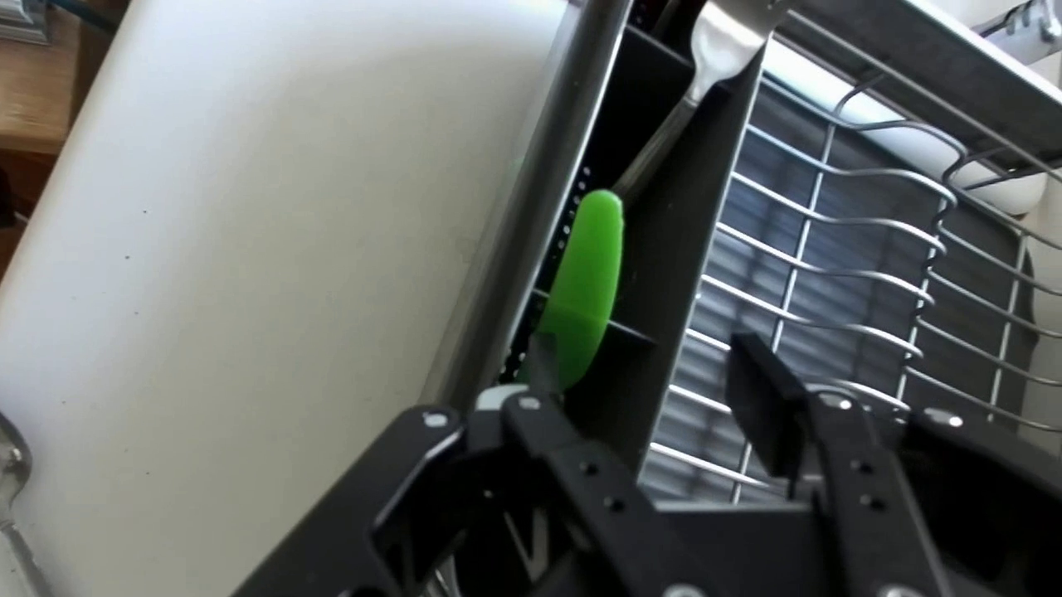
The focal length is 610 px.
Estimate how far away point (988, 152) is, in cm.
36.5
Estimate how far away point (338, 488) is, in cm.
9.9
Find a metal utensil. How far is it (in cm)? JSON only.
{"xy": [12, 473], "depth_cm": 24.8}
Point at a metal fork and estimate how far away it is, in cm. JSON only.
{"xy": [724, 50], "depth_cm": 21.1}
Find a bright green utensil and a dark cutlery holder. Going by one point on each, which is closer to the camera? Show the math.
Bright green utensil: at (588, 265), depth ≈ 17.4 cm
Dark cutlery holder: at (664, 332), depth ≈ 19.7 cm
Compare the depths: 17.4 < 19.7
Closer to the camera: bright green utensil
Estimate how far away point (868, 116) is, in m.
0.365
